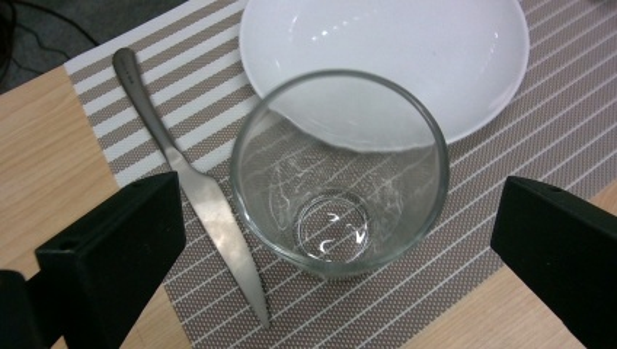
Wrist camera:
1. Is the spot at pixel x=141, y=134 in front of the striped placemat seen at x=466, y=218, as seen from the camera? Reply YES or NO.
NO
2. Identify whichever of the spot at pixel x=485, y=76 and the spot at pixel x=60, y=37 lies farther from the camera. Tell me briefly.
That would be the spot at pixel x=60, y=37.
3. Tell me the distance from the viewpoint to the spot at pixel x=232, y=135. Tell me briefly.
About 8.7 in.
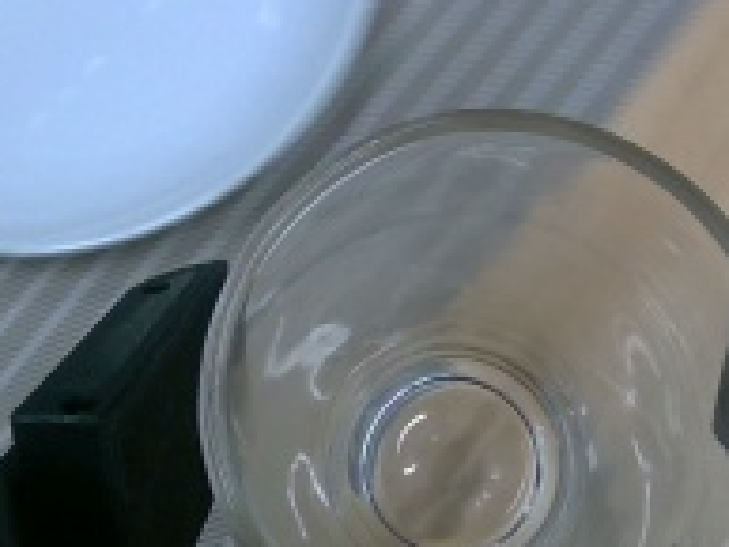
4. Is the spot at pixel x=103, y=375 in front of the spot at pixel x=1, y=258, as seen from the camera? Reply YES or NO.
YES
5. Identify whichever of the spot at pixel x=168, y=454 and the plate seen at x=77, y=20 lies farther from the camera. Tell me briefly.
That would be the plate seen at x=77, y=20.
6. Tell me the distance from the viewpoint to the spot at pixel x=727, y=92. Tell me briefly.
About 10.0 in.
